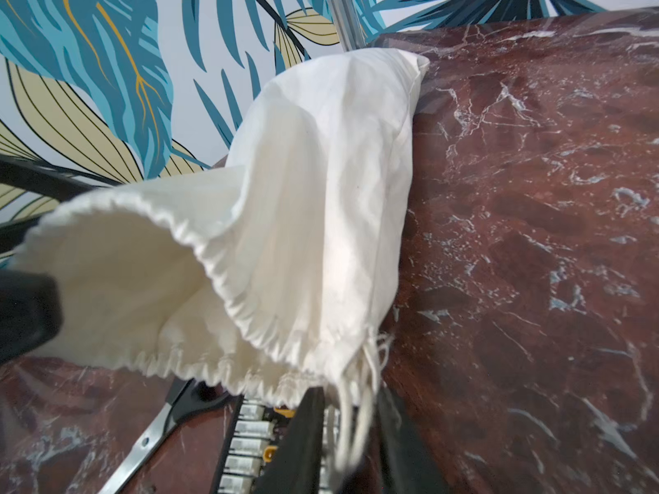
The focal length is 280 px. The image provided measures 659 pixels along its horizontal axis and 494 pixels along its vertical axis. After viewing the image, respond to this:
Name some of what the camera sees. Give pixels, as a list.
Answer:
- drawstring [365, 420]

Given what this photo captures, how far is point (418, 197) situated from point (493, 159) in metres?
0.062

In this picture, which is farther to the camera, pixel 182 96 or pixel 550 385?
pixel 182 96

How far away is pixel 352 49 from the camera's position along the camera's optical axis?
53.4cm

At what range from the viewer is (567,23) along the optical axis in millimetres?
271

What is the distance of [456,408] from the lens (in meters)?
0.126

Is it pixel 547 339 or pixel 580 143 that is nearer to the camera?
pixel 547 339

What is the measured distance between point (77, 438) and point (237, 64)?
18.93 inches

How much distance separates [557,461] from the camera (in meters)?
0.102

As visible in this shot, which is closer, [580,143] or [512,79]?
[580,143]

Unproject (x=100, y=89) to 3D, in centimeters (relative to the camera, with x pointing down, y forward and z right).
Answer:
(-19.7, 39.0, -30.4)

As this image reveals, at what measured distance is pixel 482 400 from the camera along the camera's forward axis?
0.123 meters

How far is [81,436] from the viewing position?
0.714 feet

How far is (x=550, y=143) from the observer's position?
19.1cm

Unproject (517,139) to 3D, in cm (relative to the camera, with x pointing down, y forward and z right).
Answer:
(-7.9, 20.7, 14.8)

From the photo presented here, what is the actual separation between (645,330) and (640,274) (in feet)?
0.091

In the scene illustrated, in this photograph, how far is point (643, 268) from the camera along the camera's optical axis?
4.89 inches

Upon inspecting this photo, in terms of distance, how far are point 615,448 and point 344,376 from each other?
111 mm
